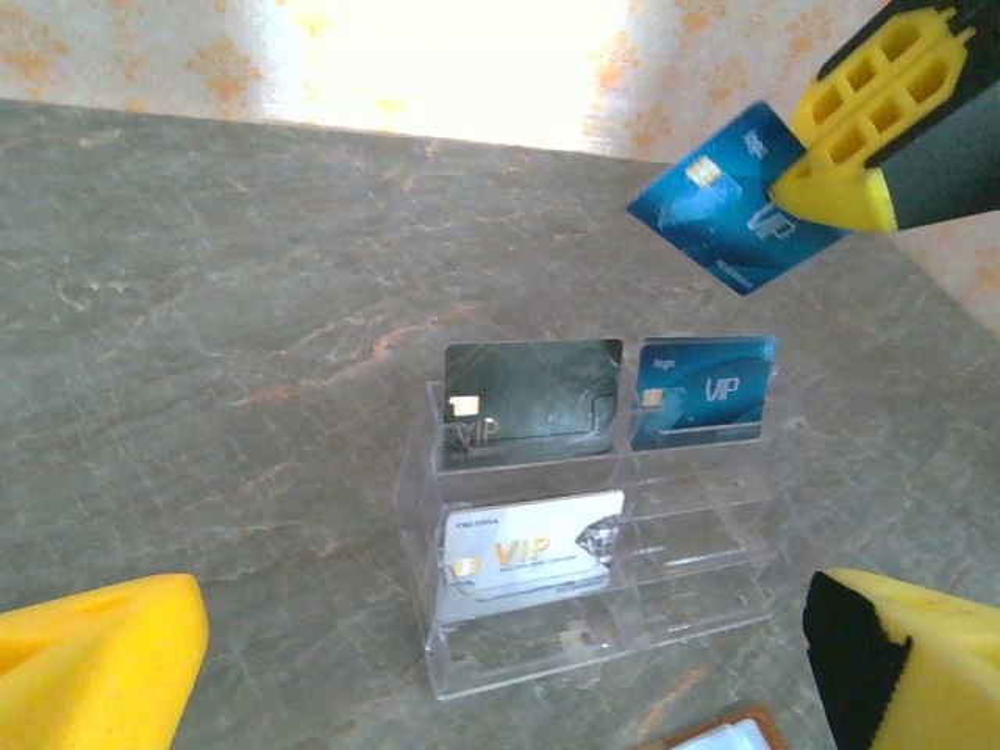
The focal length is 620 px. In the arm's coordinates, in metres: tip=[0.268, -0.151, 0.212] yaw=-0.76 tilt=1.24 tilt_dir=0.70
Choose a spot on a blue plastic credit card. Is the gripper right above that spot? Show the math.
Blue plastic credit card: at (710, 207)
Going straight down, the gripper lands: below the picture
Error right in the picture ≈ 0.077 m
Error up in the picture ≈ 0.150 m
Picture right, in the arm's axes = (cos(yaw), sin(yaw)) = (cos(-0.76), sin(-0.76)) = (0.725, -0.689)
Picture up, in the arm's axes = (-sin(yaw), cos(yaw)) = (0.689, 0.725)
Move = error right × picture right + error up × picture up = 0.077 × (0.725, -0.689) + 0.150 × (0.689, 0.725) = (0.159, 0.056) m
Target = tip + move = (0.268, -0.151) + (0.159, 0.056) = (0.427, -0.095) m
Distance to move = √(0.159² + 0.056²) = 0.169 m
Lined up (within 0.02 m)? 0.169 ≥ 0.02, so no
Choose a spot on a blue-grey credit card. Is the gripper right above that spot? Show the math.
Blue-grey credit card: at (699, 386)
Going straight down, the gripper lands: below the picture
Error right in the picture ≈ 0.135 m
Error up in the picture ≈ 0.172 m
Picture right, in the arm's axes = (cos(yaw), sin(yaw)) = (cos(-0.76), sin(-0.76)) = (0.725, -0.689)
Picture up, in the arm's axes = (-sin(yaw), cos(yaw)) = (0.689, 0.725)
Move = error right × picture right + error up × picture up = 0.135 × (0.725, -0.689) + 0.172 × (0.689, 0.725) = (0.216, 0.032) m
Target = tip + move = (0.268, -0.151) + (0.216, 0.032) = (0.484, -0.119) m
Distance to move = √(0.216² + 0.032²) = 0.218 m
Lined up (within 0.02 m)? 0.218 ≥ 0.02, so no
